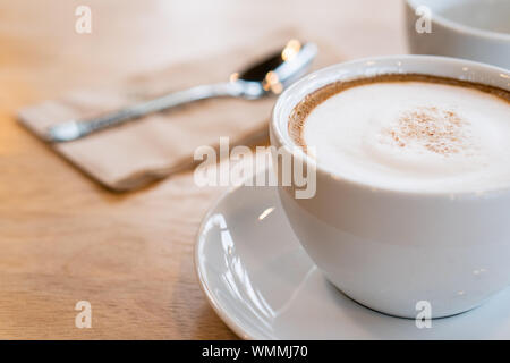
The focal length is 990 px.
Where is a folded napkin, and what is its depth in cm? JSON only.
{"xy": [163, 128], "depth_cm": 47.5}
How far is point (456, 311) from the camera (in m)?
0.356
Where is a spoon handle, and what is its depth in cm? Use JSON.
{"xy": [141, 111], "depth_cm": 48.5}
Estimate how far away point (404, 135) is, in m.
0.362
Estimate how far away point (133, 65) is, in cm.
54.4
